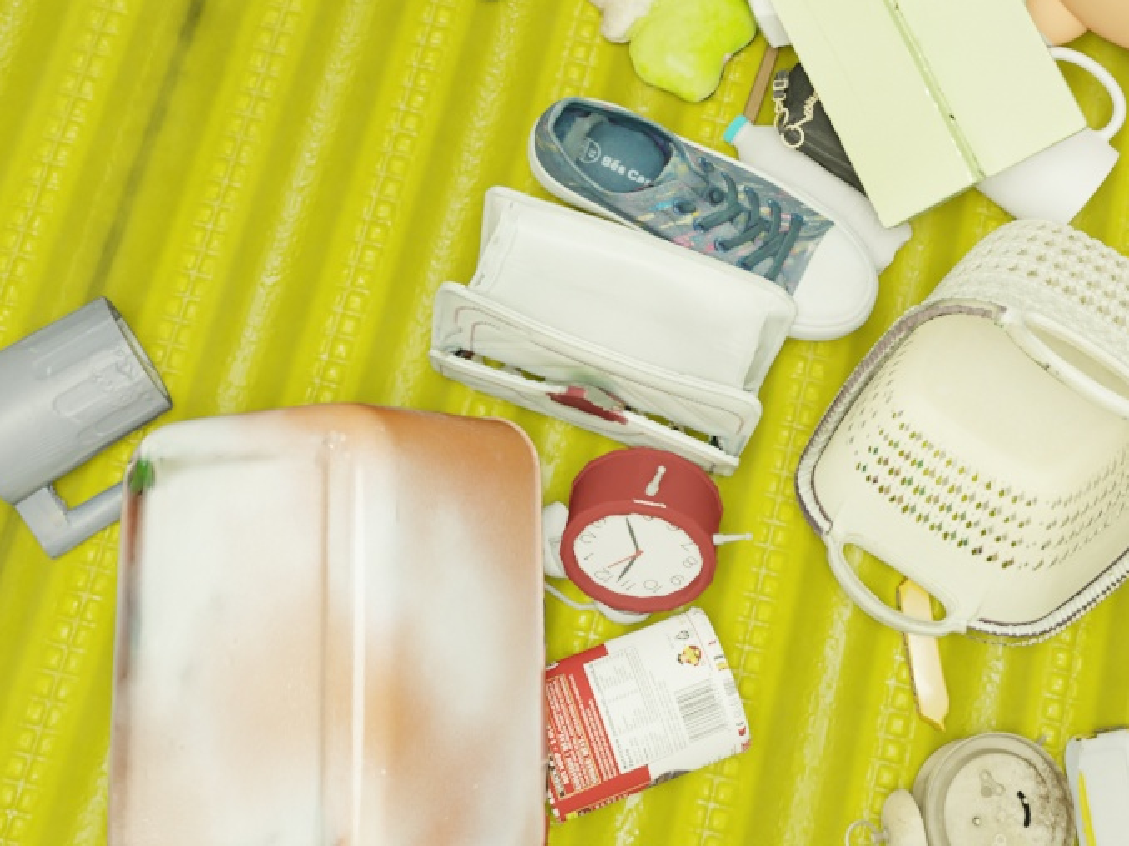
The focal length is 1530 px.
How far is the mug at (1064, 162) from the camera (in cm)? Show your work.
Opposite edges: (1100, 64), (1017, 218)
Real span across the line of sight ≈ 11.4 cm
Apparent span = √((1100 - 1017)² + (218 - 64)²) = 175 px
Depth = focal length · real span / apparent span = 1530 · 11.4 / 175 = 99.7 cm
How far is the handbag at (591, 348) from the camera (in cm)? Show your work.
Opposite edges: (435, 296), (762, 411)
Real span across the line of sight ≈ 20.5 cm
Apparent span = √((762 - 435)² + (411 - 296)²) = 347 px
Depth = focal length · real span / apparent span = 1530 · 20.5 / 347 = 90.4 cm
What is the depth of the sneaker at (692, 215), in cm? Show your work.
Opposite edges: (538, 116), (870, 314)
Real span across the line of sight ≈ 23.0 cm
Apparent span = √((870 - 538)² + (314 - 116)²) = 387 px
Depth = focal length · real span / apparent span = 1530 · 23.0 / 387 = 90.9 cm
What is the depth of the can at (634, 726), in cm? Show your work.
Opposite edges: (548, 774), (741, 699)
Real span across the line of sight ≈ 11.9 cm
Apparent span = √((741 - 548)² + (774 - 699)²) = 207 px
Depth = focal length · real span / apparent span = 1530 · 11.9 / 207 = 88.0 cm
